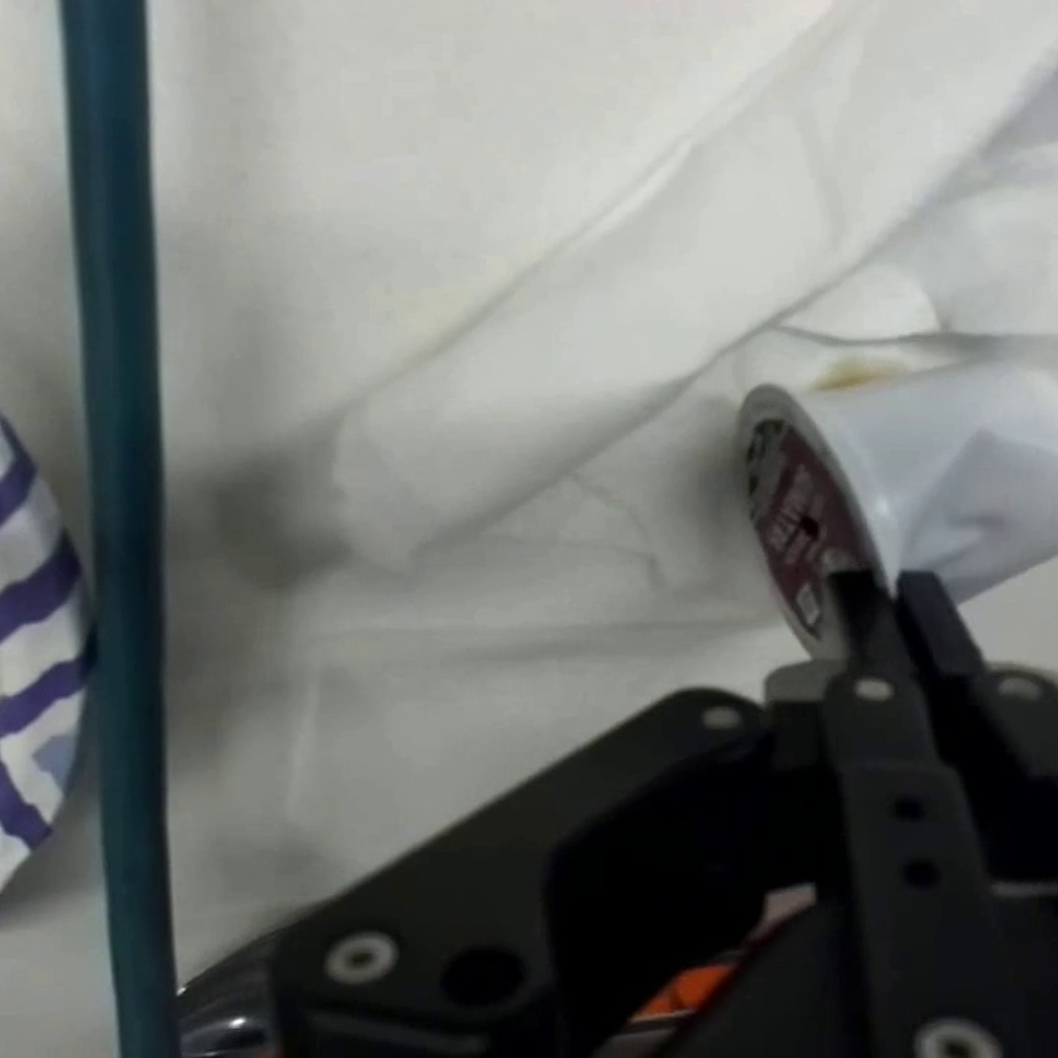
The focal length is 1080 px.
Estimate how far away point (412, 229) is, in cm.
16.3
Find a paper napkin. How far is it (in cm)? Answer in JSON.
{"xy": [676, 307], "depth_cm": 14.4}
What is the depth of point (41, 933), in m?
0.213
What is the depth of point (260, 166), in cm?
15.4
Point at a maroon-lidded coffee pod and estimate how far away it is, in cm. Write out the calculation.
Pixel: (977, 472)
Endpoints: (882, 381), (961, 601)
Size in the image = √((961 − 882)² + (601 − 381)²) = 234 px
True size ≈ 3.7 cm
Depth = focal length × true size / size in the image = 1080 × 3.7 / 234 = 17.1 cm
